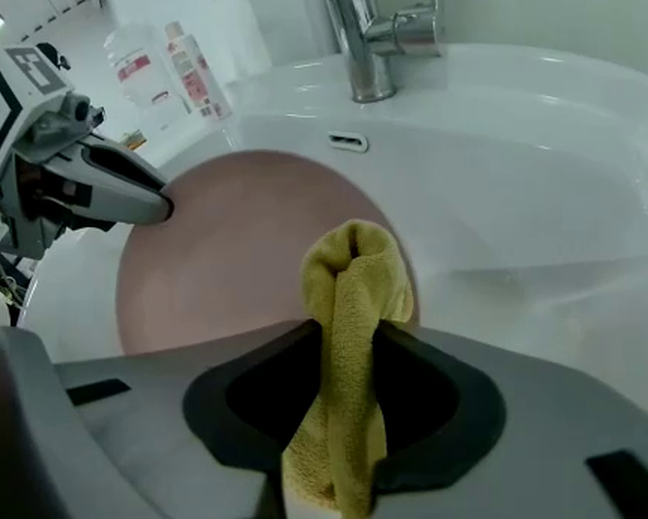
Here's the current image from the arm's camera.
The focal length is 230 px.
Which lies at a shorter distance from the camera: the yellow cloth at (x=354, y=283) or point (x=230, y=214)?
yellow cloth at (x=354, y=283)
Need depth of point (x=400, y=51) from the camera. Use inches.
5.2
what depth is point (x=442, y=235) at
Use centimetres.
18.1
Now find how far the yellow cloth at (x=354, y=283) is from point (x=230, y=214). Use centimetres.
13.0
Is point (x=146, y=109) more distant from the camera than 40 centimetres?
yes
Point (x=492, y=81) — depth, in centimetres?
12.7
